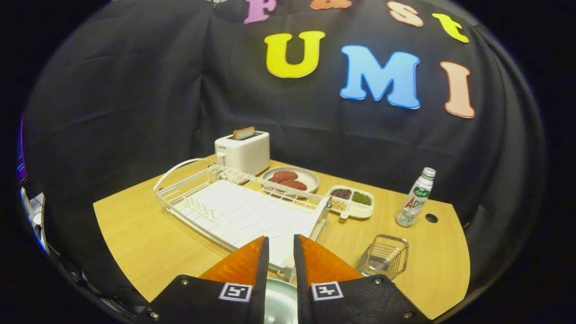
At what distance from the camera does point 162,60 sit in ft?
1.98

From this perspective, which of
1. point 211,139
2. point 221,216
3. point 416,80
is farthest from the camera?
point 211,139

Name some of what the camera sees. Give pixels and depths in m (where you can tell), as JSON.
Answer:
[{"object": "emptied dish rack", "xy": [234, 209], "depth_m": 0.464}, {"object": "wire basket", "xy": [382, 256]}, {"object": "plate", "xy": [281, 314]}]

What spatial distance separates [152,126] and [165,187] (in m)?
0.42

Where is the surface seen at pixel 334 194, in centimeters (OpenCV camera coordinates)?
(15.6, 12.1, 57.7)

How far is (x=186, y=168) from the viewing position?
74.8 centimetres

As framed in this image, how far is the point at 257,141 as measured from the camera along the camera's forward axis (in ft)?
2.10

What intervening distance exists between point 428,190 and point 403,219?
125 mm

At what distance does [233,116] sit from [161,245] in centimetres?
81.2

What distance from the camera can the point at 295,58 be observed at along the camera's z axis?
714mm

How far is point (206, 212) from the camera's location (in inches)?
17.29

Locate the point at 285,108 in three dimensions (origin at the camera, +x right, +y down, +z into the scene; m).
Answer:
(-0.009, -0.287, 0.812)

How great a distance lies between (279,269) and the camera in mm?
259

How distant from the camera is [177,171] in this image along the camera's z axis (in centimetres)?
70.2

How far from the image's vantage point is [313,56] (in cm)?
68.0

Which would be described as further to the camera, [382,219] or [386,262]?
[382,219]

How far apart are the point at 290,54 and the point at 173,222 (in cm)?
89.2
